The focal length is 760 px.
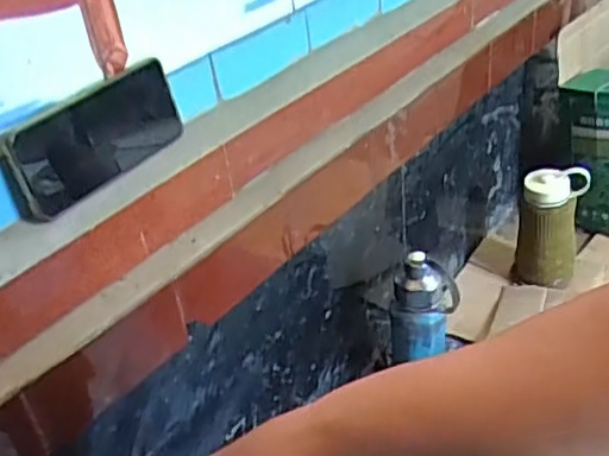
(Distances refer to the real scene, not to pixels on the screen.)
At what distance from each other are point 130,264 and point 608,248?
34.31 inches

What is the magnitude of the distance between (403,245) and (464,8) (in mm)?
328

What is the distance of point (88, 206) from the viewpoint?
1.948 feet

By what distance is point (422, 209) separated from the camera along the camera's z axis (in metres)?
1.05

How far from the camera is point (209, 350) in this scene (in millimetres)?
759

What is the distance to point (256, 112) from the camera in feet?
2.43

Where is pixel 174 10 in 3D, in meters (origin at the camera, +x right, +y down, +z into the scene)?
(-0.125, -0.209, 0.734)

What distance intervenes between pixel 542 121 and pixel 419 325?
59.7 centimetres

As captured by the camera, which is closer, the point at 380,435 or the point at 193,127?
the point at 380,435

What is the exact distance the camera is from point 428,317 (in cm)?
89.7

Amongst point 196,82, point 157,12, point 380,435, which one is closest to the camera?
point 380,435

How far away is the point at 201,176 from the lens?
0.65 meters

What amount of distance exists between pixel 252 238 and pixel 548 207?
1.400 feet

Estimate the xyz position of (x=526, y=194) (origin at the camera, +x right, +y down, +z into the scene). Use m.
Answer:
(0.317, -0.048, 1.067)

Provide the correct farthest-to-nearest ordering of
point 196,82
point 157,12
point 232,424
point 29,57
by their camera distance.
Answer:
point 232,424 → point 157,12 → point 196,82 → point 29,57

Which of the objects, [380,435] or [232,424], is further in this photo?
[232,424]

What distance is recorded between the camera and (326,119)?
0.82 m

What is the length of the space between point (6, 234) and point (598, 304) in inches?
16.58

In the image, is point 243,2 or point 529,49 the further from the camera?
point 529,49

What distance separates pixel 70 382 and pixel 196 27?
0.37m

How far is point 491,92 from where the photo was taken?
3.590ft

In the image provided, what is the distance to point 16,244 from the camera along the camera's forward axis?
566 millimetres

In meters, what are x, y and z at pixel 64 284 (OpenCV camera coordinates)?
(-0.181, 0.043, 0.584)
